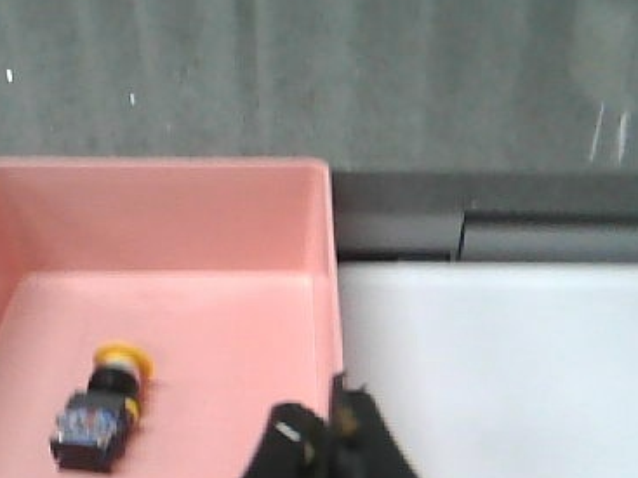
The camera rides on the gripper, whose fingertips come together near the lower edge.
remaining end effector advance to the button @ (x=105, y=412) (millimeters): 328
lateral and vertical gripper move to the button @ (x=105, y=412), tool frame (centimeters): left by 12, then down by 20
